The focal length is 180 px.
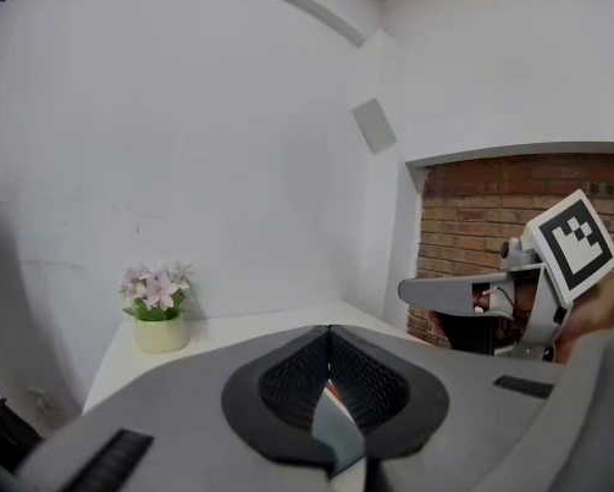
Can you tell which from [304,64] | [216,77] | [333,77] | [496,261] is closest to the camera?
[216,77]

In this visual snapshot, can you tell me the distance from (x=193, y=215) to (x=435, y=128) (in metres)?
0.984

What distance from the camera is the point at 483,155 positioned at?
478 mm

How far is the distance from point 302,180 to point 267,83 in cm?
39.9

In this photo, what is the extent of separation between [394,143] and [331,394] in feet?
3.077

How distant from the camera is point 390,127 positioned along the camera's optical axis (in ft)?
2.191

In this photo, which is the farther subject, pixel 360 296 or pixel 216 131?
pixel 360 296

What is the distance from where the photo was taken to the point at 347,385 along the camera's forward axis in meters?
0.089

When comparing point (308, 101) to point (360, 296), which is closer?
point (308, 101)

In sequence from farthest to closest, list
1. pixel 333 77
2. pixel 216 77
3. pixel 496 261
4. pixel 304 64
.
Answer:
1. pixel 333 77
2. pixel 304 64
3. pixel 496 261
4. pixel 216 77

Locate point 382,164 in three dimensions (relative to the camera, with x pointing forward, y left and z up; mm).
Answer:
(779, -357, 391)

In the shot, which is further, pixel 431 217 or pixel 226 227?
pixel 431 217

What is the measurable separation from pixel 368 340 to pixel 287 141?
69.3 centimetres

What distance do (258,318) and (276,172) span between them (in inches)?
19.89

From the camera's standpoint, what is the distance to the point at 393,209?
73.3 cm

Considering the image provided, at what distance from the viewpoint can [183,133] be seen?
0.450m

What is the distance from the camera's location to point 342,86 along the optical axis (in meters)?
0.700

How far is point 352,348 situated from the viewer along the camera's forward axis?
0.282 feet

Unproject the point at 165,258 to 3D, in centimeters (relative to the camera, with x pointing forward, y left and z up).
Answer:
(47.9, 41.3, -4.1)

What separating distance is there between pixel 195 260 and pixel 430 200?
1.010 meters

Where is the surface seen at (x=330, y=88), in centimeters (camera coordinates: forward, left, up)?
(67.1, -8.9, 72.4)

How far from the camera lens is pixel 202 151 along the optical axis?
0.488 metres

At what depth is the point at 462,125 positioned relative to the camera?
1.609 feet
